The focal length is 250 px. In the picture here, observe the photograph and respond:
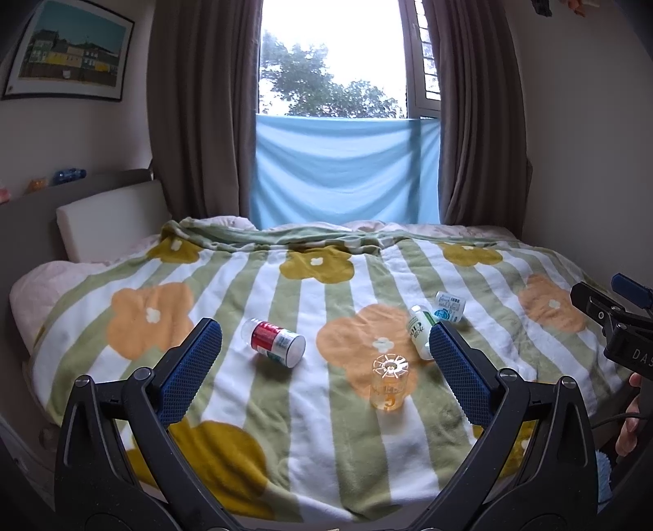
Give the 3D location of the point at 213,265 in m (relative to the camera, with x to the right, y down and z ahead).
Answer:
(-0.375, 0.052, 0.776)

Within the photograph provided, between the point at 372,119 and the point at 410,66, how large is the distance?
0.441m

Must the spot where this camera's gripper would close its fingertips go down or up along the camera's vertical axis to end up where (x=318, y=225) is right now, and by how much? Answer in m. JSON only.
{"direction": "up", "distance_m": 0.135}

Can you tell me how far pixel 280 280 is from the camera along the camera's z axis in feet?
2.417

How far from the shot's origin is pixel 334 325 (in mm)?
561

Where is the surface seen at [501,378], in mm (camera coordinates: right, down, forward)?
(59, 43, 61)

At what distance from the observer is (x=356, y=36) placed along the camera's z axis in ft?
3.538

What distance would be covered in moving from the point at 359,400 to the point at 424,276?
46.5 centimetres

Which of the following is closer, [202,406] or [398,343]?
[202,406]

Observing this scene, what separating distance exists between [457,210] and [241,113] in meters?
1.223

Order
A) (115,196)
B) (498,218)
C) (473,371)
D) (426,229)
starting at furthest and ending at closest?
(498,218) > (426,229) > (115,196) > (473,371)

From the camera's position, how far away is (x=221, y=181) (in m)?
1.102

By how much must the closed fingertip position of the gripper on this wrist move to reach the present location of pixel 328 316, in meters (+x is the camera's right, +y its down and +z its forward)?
(0.005, 0.125, 0.464)

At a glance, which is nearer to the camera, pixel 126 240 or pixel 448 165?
pixel 126 240

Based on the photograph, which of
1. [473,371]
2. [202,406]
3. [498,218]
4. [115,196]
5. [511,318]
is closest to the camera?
[473,371]

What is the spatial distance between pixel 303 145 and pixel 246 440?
130.0cm

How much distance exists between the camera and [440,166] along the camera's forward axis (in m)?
1.220

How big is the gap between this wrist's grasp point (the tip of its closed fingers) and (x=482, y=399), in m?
0.089

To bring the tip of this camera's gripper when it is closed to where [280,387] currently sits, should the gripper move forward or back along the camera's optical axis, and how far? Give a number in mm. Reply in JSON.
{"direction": "forward", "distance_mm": 254}

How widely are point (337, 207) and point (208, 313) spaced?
971 millimetres

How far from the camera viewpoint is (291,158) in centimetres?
128.8

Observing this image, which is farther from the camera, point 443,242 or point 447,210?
point 447,210

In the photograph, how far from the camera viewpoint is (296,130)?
48.73 inches

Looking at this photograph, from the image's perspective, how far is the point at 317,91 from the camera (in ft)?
3.979

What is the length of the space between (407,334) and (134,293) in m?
0.691

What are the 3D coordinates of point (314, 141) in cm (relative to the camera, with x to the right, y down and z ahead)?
(-6.6, -58.2, 126.5)

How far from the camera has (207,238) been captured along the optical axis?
904mm
